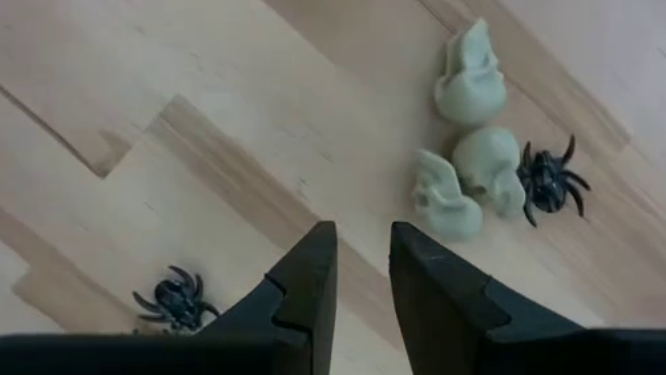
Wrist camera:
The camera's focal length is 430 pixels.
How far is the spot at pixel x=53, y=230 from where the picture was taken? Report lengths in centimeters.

around 16.0 centimeters

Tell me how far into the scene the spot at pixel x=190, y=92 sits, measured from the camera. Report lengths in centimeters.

around 15.3 centimeters

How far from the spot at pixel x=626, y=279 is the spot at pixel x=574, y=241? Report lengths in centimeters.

around 2.6 centimeters

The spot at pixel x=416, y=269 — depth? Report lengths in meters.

around 0.085 meters

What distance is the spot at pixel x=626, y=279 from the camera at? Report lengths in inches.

around 6.5 inches

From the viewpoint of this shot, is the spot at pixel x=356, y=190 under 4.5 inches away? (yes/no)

no

